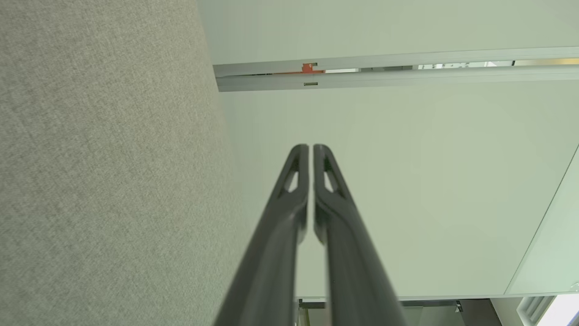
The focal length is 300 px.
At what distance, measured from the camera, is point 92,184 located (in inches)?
7.47

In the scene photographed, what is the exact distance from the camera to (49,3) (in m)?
0.15

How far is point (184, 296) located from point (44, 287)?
0.16 metres

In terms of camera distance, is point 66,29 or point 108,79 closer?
point 66,29

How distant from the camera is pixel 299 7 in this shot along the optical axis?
62.9 cm

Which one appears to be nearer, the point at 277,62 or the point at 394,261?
the point at 277,62

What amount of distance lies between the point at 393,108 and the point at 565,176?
1.948ft

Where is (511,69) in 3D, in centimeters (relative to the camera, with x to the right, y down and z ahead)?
(53.6, -22.3, 67.1)

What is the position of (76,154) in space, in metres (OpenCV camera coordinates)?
(-0.125, -0.005, 0.178)

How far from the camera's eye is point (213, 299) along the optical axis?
1.237ft

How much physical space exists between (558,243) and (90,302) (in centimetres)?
136.9

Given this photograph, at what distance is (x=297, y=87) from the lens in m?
0.74

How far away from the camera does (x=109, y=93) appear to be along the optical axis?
20.3cm

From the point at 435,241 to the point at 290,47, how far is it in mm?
826

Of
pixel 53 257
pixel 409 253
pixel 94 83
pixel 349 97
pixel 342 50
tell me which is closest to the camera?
pixel 53 257

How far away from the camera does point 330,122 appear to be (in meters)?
0.80

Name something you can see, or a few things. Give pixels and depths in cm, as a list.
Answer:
- metal rail (429,71): 69.5 cm

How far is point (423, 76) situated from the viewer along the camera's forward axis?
70.4 centimetres
